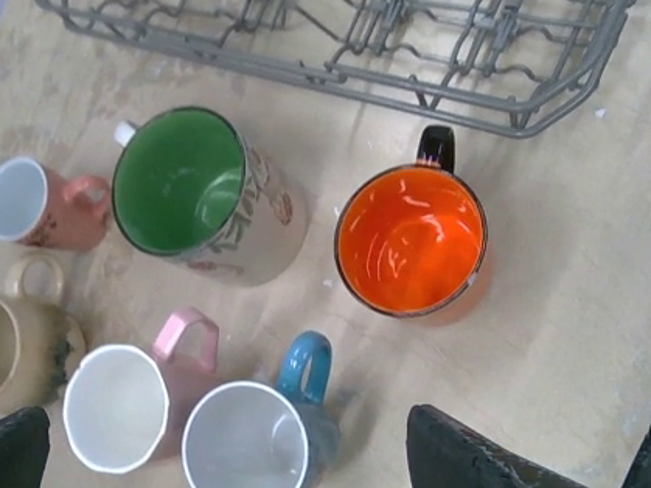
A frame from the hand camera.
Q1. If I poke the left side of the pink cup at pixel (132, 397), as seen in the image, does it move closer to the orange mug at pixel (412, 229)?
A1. Yes

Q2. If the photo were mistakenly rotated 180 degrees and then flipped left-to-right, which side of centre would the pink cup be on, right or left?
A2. Left

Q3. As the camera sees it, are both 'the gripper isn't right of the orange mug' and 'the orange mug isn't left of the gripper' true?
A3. Yes

